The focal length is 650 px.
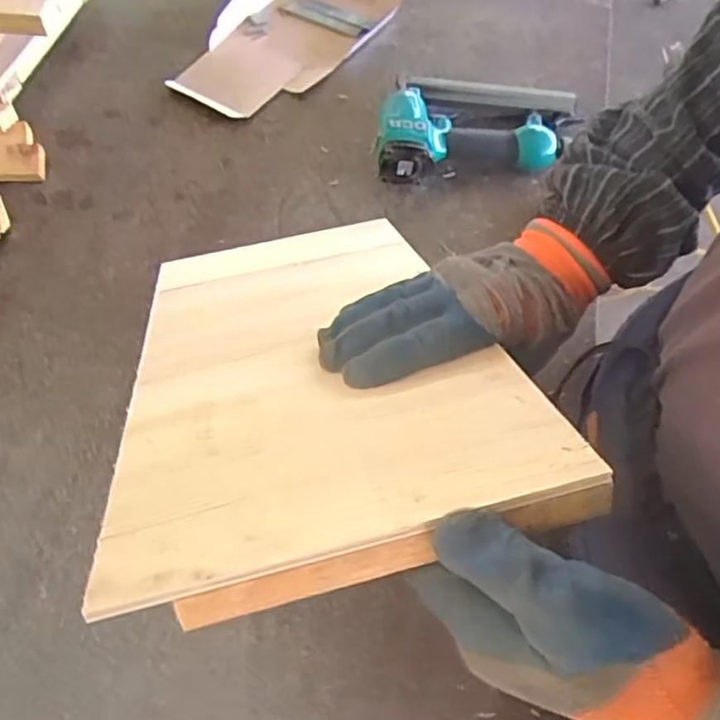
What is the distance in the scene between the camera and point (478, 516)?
272 mm

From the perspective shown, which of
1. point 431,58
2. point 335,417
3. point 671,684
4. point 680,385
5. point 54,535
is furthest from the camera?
point 431,58

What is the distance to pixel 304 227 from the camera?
2.236 feet

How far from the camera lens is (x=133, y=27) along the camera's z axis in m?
0.854

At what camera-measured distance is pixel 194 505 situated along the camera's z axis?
31.1 cm

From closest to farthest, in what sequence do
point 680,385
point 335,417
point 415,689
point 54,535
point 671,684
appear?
point 671,684
point 680,385
point 335,417
point 415,689
point 54,535

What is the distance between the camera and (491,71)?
2.714 feet

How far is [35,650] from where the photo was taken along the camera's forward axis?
48.5 cm

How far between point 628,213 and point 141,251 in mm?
485

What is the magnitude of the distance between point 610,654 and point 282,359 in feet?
0.855

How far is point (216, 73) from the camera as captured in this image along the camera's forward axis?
2.589ft

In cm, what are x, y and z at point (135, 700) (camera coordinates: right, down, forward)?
(-16.1, 24.4, 46.6)

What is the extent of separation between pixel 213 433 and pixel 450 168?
471 millimetres

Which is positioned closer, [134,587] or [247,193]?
[134,587]

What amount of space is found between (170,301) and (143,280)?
0.445ft

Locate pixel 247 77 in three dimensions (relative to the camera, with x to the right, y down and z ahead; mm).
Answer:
(-136, -343, 788)

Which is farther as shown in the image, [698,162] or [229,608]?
[698,162]

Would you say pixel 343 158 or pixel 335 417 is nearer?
pixel 335 417

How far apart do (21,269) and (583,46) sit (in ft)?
2.378

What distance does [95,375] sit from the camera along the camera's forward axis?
0.607 metres

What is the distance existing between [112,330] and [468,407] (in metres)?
0.421

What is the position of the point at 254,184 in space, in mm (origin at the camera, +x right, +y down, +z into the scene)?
(-117, -195, 721)

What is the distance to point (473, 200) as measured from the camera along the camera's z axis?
71.2 cm
